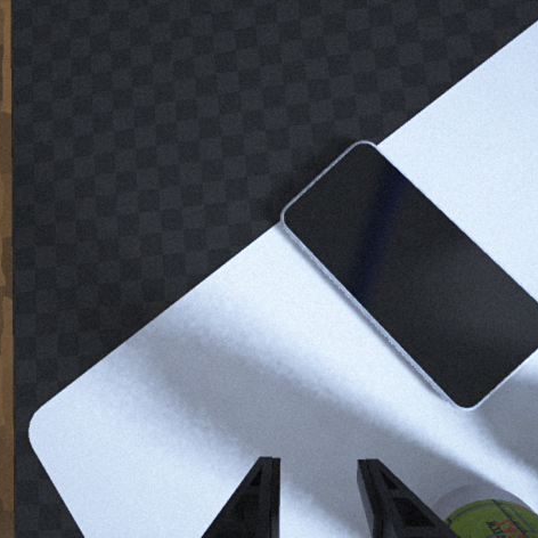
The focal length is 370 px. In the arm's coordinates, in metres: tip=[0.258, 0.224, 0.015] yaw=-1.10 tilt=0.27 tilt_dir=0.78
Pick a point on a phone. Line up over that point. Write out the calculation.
Phone: at (418, 276)
Where the gripper would land: (317, 387)
Gap right in the picture ~ 0.055 m
Gap up in the picture ~ 0.062 m
Picture right, in the arm's axes = (cos(yaw), sin(yaw)) = (cos(-1.10), sin(-1.10)) = (0.454, -0.891)
Picture up, in the arm's axes = (-sin(yaw), cos(yaw)) = (0.891, 0.454)
Move = gap right * picture right + gap up * picture up = 0.055 * (0.454, -0.891) + 0.062 * (0.891, 0.454) = (0.080, -0.021) m
Goal = tip + move = (0.258, 0.224) + (0.080, -0.021) = (0.338, 0.203) m
Length of the move = sqrt(0.080**2 + (-0.021)**2) = 0.083 m
Lined up before moving (within 0.02 m)? 0.083 >= 0.02, so no
